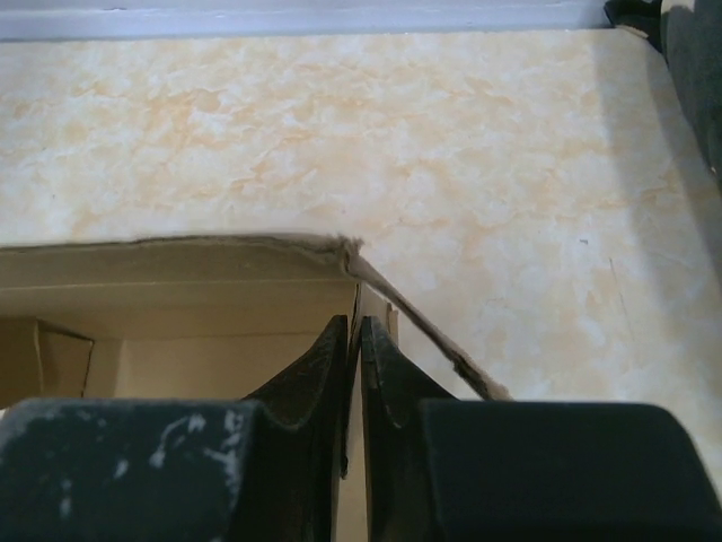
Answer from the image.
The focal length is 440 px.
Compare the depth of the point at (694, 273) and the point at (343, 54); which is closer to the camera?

The point at (694, 273)

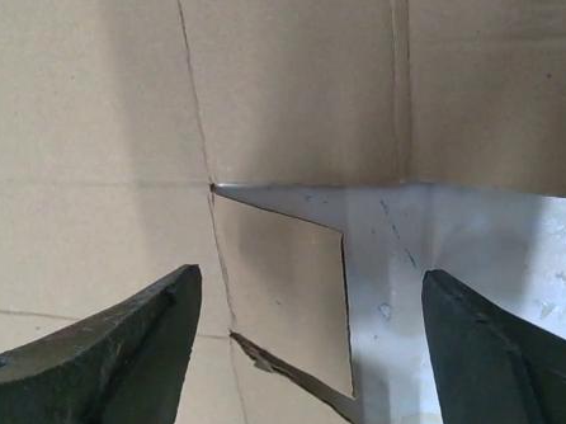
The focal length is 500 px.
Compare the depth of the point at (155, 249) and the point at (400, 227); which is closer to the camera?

The point at (400, 227)

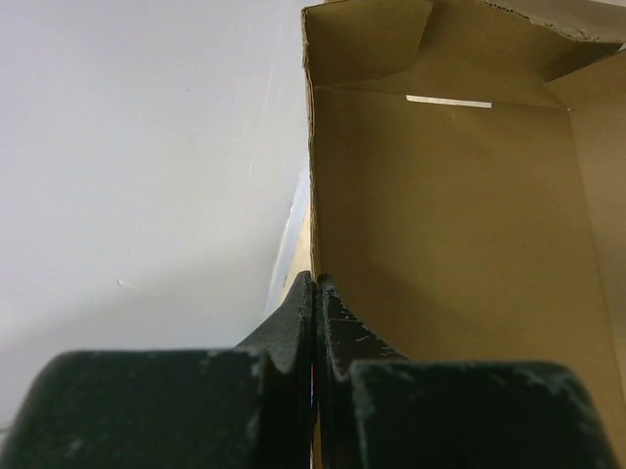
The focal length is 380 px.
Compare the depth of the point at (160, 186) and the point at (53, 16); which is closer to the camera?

The point at (53, 16)

